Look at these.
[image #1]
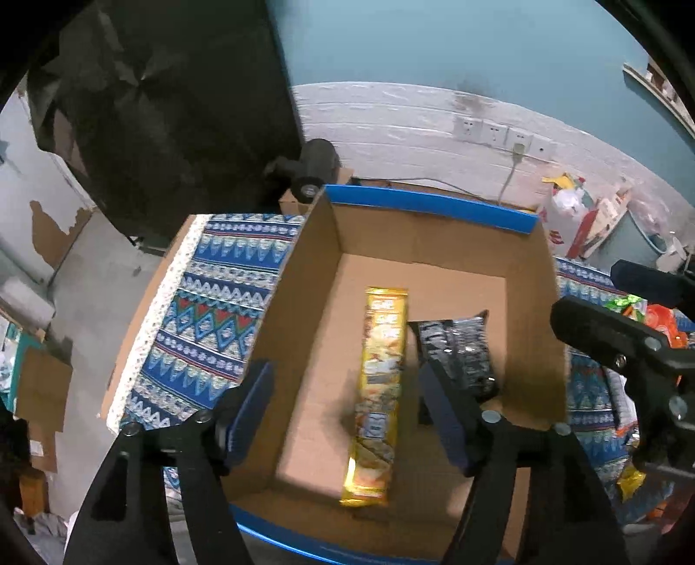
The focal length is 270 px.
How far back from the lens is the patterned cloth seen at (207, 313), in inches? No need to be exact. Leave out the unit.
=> 13
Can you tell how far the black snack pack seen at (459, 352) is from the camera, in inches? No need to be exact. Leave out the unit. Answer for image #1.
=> 9
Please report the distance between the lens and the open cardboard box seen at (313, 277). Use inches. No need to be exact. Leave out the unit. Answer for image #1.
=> 10
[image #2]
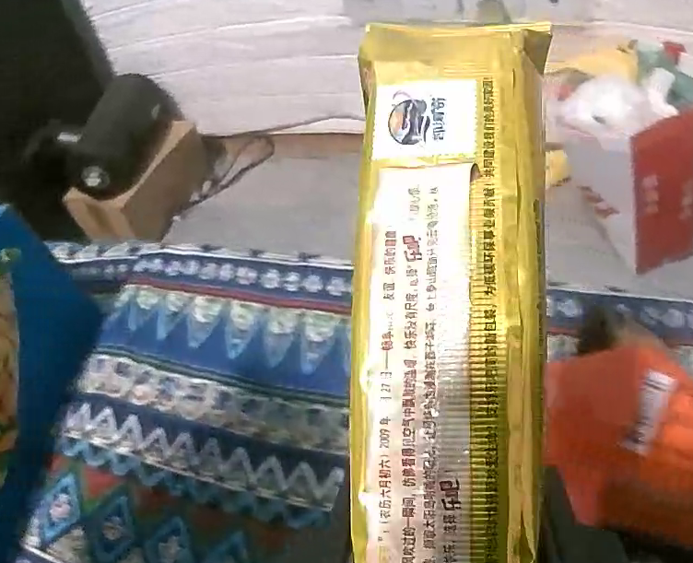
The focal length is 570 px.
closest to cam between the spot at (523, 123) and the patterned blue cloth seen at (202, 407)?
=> spot at (523, 123)
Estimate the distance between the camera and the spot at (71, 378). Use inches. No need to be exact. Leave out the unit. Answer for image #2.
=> 13
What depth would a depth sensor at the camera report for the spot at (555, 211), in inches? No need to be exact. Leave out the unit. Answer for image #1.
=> 22
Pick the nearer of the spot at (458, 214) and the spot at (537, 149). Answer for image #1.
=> spot at (458, 214)
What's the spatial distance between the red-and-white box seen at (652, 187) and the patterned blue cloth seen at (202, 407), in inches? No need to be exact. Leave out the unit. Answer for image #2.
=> 22
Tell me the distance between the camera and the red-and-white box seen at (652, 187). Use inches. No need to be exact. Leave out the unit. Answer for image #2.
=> 23
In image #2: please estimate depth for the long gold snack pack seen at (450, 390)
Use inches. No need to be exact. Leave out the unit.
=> 3
